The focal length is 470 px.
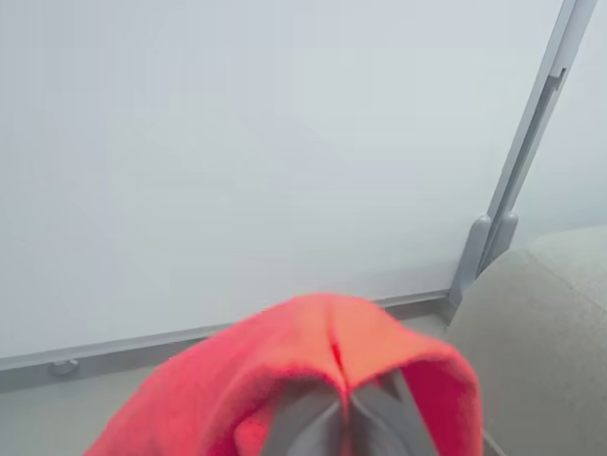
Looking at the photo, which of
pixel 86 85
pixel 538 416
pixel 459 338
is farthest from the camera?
pixel 459 338

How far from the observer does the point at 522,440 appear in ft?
1.63

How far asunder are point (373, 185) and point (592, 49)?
1.482 ft

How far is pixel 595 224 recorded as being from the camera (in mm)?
1041

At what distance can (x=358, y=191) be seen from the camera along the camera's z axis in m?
0.74

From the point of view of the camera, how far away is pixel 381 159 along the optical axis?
73.3cm

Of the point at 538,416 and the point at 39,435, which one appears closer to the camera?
the point at 538,416

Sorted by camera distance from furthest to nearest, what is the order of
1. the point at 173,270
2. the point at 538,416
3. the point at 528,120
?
the point at 528,120
the point at 173,270
the point at 538,416

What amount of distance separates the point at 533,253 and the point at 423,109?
0.28 m

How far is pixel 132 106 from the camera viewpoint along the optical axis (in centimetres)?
56.8

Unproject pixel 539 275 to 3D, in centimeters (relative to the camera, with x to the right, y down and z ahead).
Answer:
(27.6, 5.4, 51.9)

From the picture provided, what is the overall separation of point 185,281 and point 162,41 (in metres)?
0.32

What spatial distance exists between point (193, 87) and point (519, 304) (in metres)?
0.46

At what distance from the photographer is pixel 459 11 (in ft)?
2.19

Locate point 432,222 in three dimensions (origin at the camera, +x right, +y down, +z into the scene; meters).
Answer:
(0.236, -0.010, 0.844)

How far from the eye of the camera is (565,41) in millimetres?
763

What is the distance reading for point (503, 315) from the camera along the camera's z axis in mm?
539

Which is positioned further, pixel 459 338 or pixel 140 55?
pixel 459 338

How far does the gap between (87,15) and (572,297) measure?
578mm

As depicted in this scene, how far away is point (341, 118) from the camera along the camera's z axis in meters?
0.67

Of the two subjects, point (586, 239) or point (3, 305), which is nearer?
point (586, 239)

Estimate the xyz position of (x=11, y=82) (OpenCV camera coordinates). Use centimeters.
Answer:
(-28.9, -14.3, 51.5)

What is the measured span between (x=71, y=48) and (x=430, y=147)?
500 millimetres
